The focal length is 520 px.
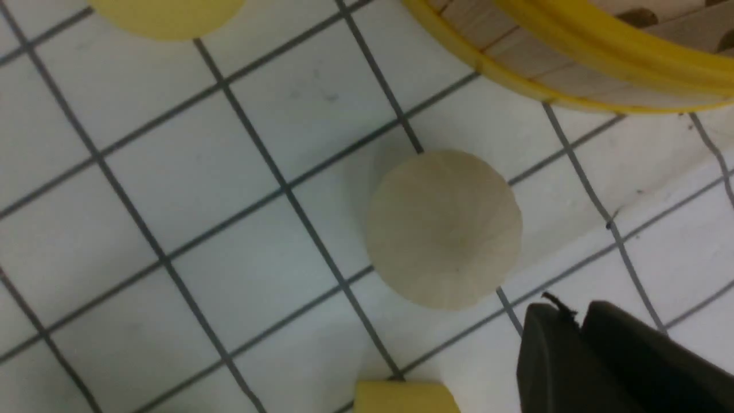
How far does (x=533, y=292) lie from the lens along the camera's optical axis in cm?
19.7

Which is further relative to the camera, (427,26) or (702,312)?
(702,312)

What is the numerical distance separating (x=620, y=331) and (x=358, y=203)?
0.10m

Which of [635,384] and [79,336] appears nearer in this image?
[635,384]

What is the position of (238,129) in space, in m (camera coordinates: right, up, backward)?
(-0.046, 0.029, -0.181)

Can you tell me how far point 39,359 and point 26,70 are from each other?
0.325 feet

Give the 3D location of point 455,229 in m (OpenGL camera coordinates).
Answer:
(0.028, -0.005, -0.171)

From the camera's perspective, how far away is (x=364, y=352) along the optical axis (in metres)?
0.19

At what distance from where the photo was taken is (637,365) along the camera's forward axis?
9.2 cm

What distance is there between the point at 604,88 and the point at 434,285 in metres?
0.08

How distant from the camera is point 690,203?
0.20 metres

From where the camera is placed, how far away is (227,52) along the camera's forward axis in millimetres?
178

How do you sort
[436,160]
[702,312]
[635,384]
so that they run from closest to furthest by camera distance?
[635,384] < [436,160] < [702,312]

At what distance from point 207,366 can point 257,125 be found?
3.47 inches

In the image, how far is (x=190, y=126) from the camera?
0.588 feet

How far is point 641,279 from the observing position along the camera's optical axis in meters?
0.20

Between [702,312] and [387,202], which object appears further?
[702,312]

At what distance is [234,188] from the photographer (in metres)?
0.18

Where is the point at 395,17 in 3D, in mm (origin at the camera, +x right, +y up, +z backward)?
(9, 69, -183)

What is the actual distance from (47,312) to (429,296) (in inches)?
5.20

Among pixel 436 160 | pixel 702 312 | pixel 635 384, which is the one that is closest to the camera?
pixel 635 384

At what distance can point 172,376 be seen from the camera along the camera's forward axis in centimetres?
18.6

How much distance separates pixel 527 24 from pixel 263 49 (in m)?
0.09
